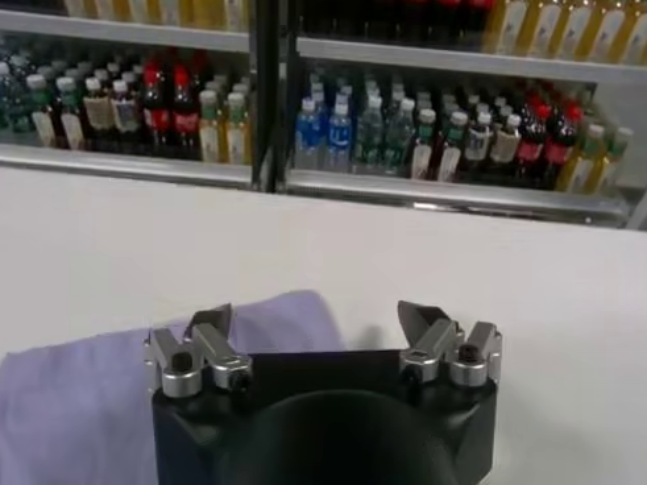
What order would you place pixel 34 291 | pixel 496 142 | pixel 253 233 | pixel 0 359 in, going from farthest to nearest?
pixel 496 142, pixel 253 233, pixel 34 291, pixel 0 359

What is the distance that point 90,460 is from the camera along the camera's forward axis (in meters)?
0.163

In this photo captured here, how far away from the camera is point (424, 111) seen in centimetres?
109.3

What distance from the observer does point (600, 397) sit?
206mm

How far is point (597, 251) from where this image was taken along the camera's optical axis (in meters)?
0.295

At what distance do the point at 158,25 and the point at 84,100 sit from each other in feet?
0.922

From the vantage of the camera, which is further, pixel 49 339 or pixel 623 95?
pixel 623 95

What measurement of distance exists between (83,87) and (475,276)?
3.935 feet

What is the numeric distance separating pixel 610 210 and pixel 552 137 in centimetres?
25.0

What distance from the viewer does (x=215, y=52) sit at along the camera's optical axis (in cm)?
121.9

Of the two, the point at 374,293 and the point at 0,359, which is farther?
the point at 374,293

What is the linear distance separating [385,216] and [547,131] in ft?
3.243

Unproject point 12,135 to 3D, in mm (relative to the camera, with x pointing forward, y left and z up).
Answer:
(1161, 828, 285)

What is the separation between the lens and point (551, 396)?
0.670ft

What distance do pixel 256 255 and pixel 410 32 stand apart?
0.923 metres

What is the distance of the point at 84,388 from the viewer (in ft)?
0.609

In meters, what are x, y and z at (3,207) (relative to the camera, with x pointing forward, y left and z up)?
(0.280, 0.206, 0.022)

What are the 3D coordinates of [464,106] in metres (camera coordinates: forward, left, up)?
(1.189, -0.384, 0.371)

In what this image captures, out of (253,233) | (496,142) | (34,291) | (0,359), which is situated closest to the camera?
(0,359)

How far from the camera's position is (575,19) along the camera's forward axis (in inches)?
37.75

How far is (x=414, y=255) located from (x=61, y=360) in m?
0.199

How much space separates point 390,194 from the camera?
1109 mm
